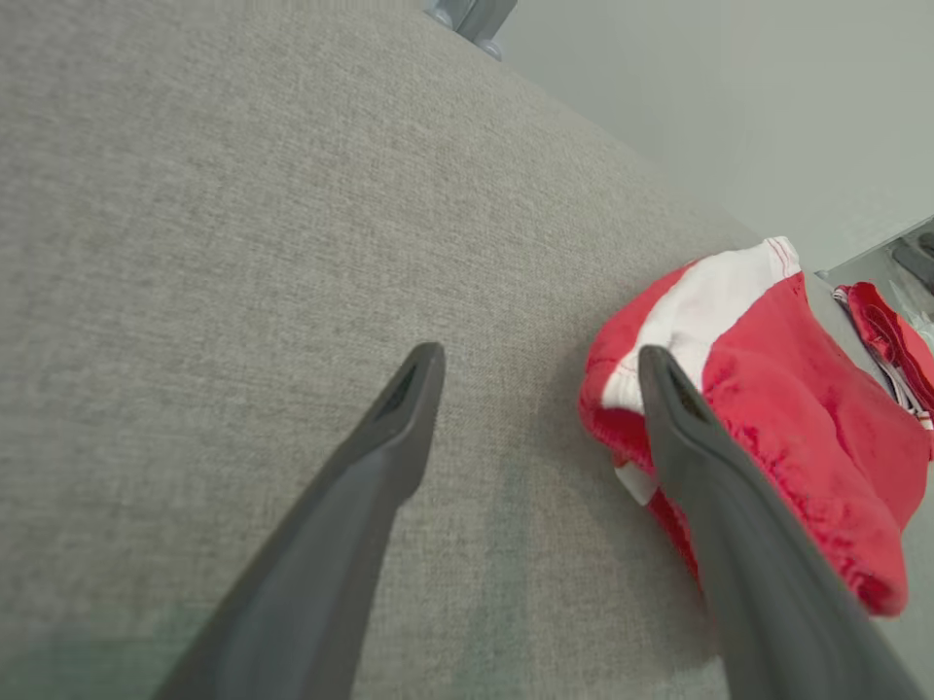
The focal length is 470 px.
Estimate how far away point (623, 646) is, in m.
0.14
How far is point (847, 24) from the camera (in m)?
0.59
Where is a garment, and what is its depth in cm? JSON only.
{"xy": [809, 414], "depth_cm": 20.5}
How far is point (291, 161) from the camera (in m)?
0.14
